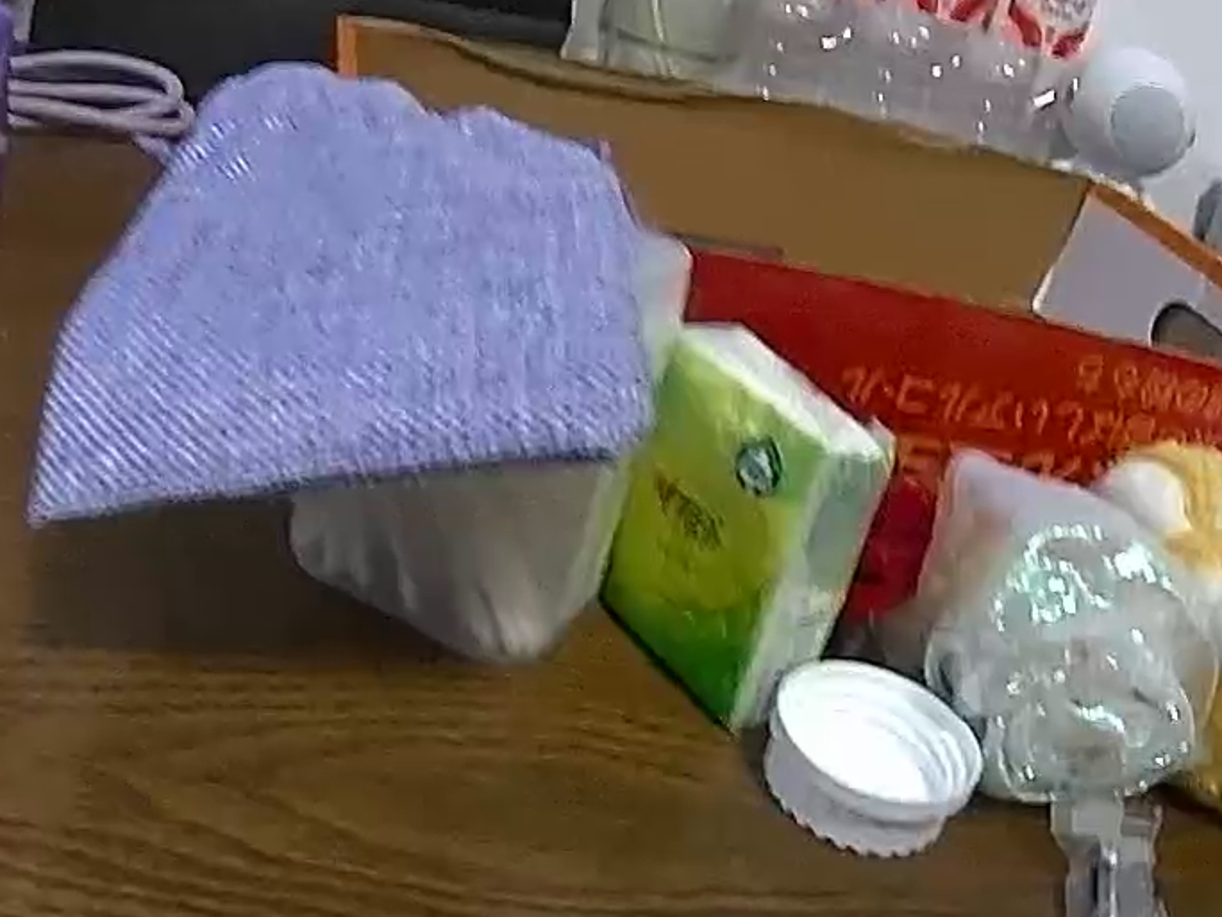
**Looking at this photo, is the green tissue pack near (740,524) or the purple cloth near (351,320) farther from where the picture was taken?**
The more distant is the green tissue pack.

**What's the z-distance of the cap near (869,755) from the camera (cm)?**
It's 23.6 cm away.

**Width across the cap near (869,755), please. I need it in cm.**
I'd put it at 4.0 cm.

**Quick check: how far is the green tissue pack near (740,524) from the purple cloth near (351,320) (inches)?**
Looks like 3.2 in.

